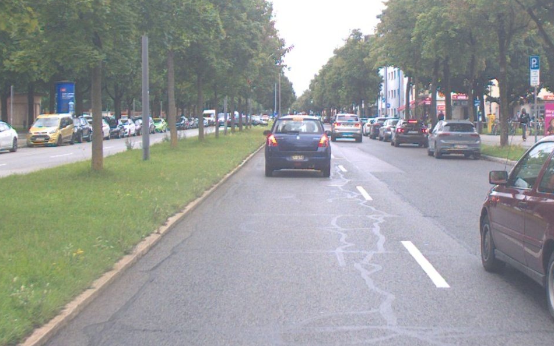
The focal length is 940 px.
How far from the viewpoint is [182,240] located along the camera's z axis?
444 inches

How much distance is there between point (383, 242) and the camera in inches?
452

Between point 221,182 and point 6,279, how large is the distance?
41.8ft

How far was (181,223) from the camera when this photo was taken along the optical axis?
1315 cm

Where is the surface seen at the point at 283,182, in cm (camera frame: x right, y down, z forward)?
(15, 20, 2141)

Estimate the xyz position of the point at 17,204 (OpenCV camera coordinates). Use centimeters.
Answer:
(-364, 42, 1349)

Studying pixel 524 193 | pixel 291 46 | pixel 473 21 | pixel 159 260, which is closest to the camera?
pixel 524 193

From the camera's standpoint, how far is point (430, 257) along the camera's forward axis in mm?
10174

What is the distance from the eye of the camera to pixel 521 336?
653cm

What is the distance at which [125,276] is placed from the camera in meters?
8.92

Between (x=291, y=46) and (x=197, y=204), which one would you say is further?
(x=291, y=46)

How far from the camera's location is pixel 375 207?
51.6ft

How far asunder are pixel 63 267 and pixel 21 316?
6.09 ft

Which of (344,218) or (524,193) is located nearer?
(524,193)

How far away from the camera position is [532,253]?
785 cm

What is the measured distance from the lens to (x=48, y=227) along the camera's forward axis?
35.6ft

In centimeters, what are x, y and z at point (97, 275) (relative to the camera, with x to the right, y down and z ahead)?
(-155, 84, 830)

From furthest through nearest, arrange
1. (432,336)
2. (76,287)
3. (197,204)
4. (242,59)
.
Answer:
(242,59) → (197,204) → (76,287) → (432,336)

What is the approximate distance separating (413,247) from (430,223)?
2.50 m

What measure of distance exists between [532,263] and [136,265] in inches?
155

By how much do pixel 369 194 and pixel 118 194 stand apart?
17.0 ft

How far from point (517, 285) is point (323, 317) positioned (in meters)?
2.17

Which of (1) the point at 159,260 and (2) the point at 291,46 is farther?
(2) the point at 291,46
